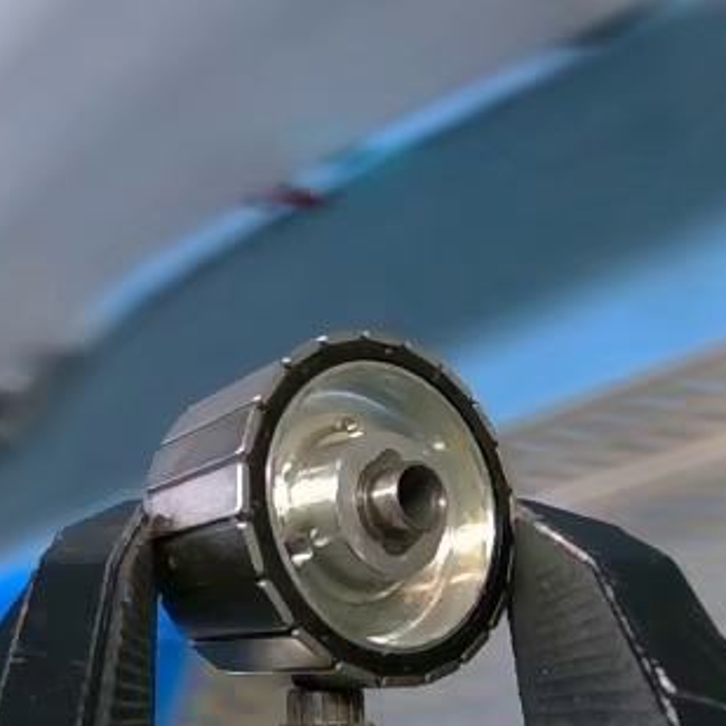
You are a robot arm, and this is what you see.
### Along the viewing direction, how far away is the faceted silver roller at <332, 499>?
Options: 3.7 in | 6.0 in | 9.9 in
3.7 in

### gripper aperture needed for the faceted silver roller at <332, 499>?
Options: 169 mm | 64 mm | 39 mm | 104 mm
39 mm

